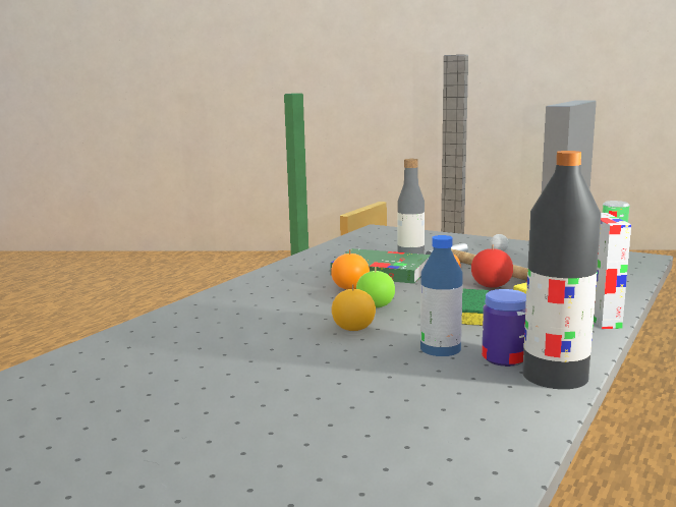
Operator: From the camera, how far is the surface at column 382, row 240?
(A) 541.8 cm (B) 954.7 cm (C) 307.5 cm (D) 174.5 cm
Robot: (D)
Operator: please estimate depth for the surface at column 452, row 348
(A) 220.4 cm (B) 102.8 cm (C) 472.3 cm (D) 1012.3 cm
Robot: (B)
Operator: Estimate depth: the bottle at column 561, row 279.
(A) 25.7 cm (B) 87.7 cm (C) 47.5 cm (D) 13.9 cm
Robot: (B)
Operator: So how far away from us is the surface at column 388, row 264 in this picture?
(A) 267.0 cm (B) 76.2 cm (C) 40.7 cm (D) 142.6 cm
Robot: (D)
